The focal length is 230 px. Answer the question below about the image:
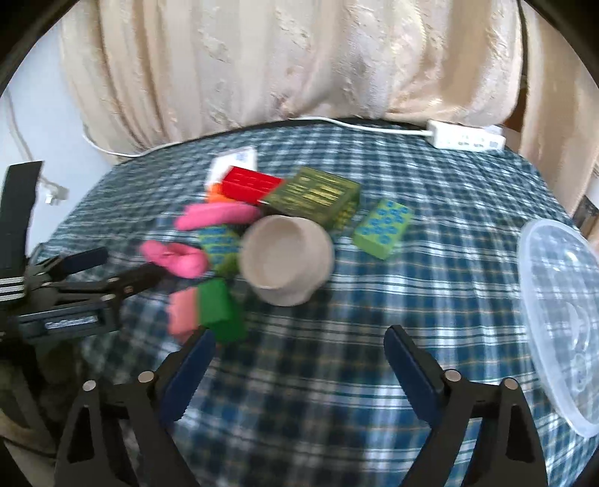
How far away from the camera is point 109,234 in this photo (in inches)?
10.37

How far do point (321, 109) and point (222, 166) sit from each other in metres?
0.273

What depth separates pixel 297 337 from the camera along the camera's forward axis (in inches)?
5.60

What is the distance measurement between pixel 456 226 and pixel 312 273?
0.514ft

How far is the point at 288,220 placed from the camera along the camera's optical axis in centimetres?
14.8

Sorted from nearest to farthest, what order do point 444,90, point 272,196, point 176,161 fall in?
point 272,196 < point 444,90 < point 176,161

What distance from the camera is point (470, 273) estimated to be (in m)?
0.151

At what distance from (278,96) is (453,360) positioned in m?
0.519

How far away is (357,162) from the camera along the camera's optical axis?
0.926 ft

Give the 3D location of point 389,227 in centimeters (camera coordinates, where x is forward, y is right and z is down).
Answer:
(17.5, 7.1, -2.9)

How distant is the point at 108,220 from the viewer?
29.5cm

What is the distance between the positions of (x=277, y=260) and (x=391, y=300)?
8.2 cm

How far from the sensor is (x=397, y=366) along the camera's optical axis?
90 mm

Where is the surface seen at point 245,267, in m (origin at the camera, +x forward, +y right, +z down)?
(0.151, -0.037, 0.002)

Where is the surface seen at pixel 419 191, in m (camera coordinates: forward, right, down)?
(0.226, 0.133, -0.081)

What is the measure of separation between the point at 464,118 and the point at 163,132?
714mm

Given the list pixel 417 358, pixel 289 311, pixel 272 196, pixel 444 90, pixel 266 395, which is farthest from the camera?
pixel 444 90

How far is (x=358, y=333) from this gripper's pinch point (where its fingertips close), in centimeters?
3.7

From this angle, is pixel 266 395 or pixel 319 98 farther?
pixel 319 98

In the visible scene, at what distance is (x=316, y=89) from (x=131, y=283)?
44.4cm

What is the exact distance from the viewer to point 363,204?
8.67 inches

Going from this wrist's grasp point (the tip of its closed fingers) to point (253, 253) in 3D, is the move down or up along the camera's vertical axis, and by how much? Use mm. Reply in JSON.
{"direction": "up", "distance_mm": 43}

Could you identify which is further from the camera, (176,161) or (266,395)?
(176,161)

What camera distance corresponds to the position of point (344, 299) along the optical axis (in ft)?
0.512

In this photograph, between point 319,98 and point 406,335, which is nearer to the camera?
point 406,335

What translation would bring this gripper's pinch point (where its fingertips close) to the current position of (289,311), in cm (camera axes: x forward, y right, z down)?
(2.6, -0.9, -0.4)

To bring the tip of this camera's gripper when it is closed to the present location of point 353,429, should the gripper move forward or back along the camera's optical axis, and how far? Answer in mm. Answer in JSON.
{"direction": "back", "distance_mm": 29}
